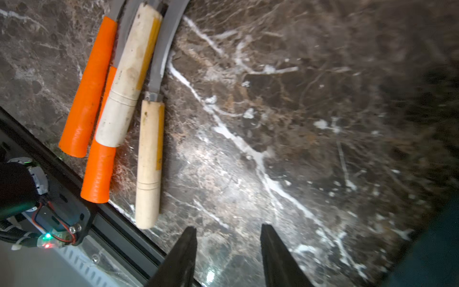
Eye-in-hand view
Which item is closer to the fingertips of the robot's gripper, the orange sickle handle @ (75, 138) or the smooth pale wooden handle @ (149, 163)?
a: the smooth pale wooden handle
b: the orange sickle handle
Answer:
a
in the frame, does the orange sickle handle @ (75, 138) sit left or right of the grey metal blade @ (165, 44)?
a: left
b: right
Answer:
a
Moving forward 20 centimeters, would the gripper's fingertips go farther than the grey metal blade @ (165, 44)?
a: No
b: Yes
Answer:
b
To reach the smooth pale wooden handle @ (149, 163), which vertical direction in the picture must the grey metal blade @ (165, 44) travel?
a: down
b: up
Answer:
a
